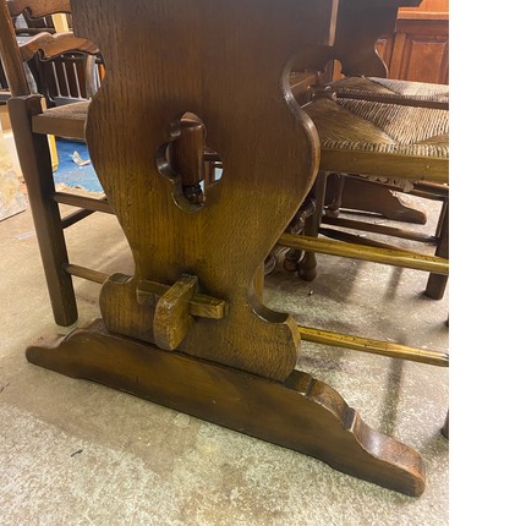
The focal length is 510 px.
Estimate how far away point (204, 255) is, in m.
0.781
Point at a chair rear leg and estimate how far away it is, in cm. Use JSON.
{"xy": [44, 206], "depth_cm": 100.9}
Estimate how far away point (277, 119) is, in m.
0.657
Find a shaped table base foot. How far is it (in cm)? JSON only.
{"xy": [239, 404], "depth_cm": 85.3}
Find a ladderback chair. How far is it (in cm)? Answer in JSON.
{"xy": [42, 126], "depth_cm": 92.7}
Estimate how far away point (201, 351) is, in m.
0.855
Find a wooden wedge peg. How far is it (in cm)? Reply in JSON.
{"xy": [193, 303], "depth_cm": 78.1}
